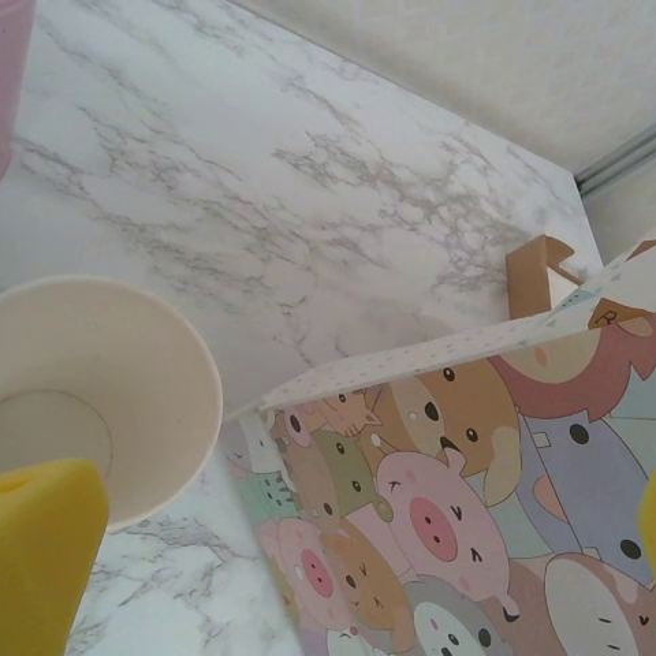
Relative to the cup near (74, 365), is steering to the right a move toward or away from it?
Away from.
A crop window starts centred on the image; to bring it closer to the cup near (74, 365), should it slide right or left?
Left.
